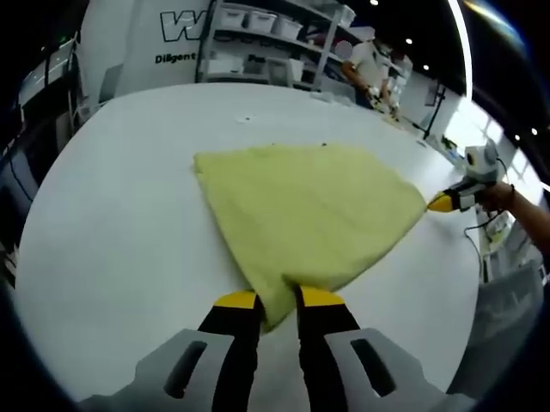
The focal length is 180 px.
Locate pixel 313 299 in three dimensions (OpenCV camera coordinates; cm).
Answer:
(1.9, 5.3, 9.2)

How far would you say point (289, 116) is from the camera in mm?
452

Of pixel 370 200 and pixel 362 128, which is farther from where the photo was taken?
pixel 362 128

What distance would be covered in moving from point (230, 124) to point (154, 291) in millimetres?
322

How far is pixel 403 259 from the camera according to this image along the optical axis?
7.01 inches

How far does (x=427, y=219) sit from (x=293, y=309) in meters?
0.309

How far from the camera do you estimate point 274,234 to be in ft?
0.500

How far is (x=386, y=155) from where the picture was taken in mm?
434

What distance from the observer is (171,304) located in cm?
10.2

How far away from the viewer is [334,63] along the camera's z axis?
2508 mm

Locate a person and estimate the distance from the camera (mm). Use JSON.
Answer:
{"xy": [369, 64], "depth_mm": 1107}

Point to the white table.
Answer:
(112,215)

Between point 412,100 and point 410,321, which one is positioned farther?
point 412,100

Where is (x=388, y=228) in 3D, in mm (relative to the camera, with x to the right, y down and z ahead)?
(139, 29, 200)

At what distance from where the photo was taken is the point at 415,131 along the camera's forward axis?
1364 mm

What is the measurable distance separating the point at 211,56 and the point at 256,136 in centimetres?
202.5

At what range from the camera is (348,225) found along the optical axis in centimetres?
18.4

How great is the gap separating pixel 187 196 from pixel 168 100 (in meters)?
0.473

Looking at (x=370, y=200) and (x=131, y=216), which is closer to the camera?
(x=131, y=216)
